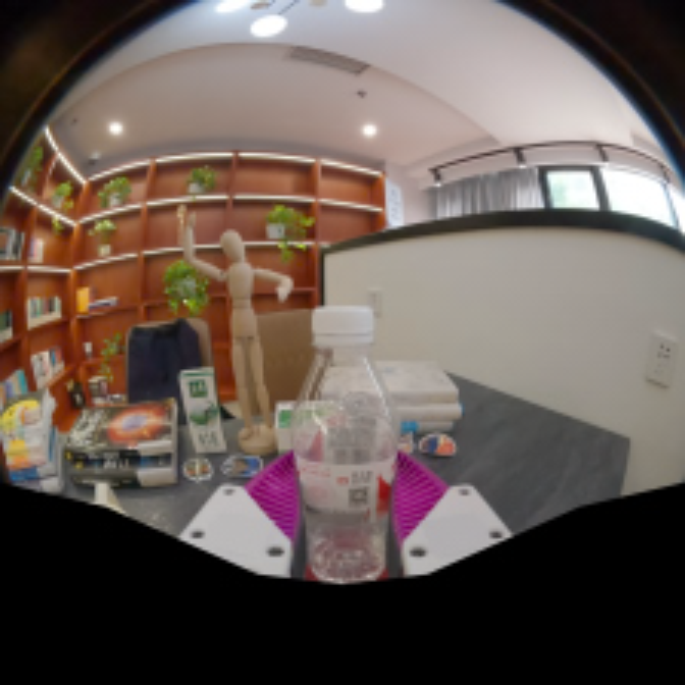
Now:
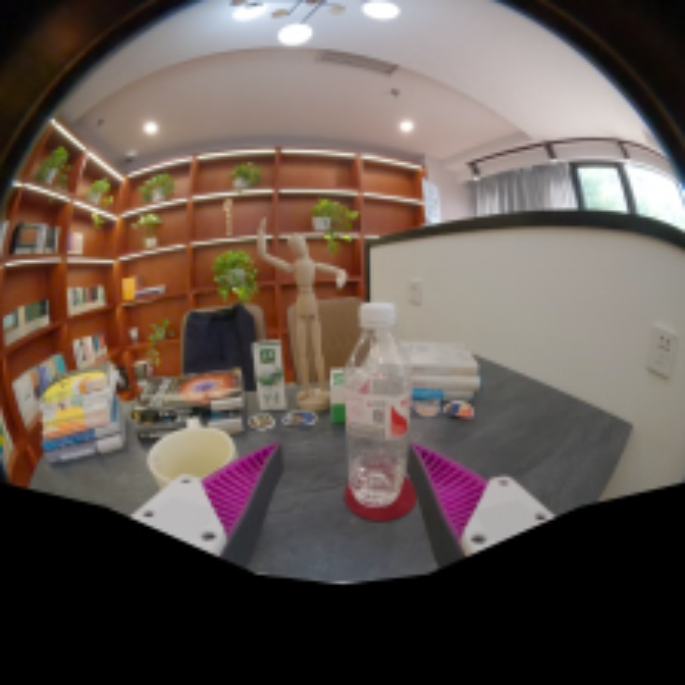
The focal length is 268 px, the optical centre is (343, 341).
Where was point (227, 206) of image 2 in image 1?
[181, 212]
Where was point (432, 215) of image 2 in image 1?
[395, 219]
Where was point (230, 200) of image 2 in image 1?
[184, 206]
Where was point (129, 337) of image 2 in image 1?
[84, 352]
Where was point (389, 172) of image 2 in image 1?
[348, 179]
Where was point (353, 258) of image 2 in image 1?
[307, 267]
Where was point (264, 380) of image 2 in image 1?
[196, 418]
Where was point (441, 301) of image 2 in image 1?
[405, 312]
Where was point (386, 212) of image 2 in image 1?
[343, 220]
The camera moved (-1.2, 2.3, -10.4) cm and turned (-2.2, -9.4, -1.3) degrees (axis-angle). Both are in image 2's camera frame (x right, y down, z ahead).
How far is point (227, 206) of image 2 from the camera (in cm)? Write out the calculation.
Match in image 1: (181, 212)
Lens distortion: too large to triangulate
Depth by eye ≈ 201.8 cm
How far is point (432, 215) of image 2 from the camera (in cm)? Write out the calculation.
Match in image 1: (395, 219)
Lens distortion: too large to triangulate
Depth by eye ≈ 95.4 cm
